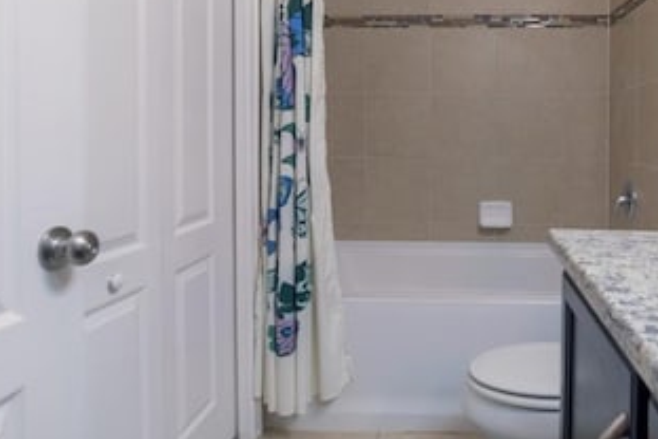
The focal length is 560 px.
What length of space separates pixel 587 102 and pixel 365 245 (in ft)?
4.27

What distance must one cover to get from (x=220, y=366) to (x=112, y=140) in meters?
0.89

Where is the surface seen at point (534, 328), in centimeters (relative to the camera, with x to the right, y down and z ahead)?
(77, 40, 203)

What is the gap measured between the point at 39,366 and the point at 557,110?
2.30m

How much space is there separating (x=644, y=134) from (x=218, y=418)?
1.77 metres

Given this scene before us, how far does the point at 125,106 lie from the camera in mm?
1369

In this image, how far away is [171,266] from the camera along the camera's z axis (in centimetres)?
162

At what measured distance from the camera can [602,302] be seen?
2.16 feet

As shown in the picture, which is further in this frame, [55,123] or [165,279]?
[165,279]

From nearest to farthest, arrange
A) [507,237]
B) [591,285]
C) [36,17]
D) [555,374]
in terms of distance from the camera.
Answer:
[591,285] → [36,17] → [555,374] → [507,237]

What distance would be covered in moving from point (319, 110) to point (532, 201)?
4.15 ft

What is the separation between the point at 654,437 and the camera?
540 millimetres

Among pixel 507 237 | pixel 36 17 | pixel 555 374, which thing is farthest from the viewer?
pixel 507 237

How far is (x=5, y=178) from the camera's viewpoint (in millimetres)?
876

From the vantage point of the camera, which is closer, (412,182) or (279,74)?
(279,74)

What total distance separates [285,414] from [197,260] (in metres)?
0.65

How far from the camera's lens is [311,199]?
1986 millimetres

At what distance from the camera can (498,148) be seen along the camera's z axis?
8.59 feet

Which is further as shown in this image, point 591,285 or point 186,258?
point 186,258

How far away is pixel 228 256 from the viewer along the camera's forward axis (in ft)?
6.39

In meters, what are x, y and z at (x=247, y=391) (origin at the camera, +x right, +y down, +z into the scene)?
(-0.24, 0.56, 2.07)

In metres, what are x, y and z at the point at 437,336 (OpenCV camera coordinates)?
(0.42, 0.42, 2.09)

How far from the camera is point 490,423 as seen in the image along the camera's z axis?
4.94 ft
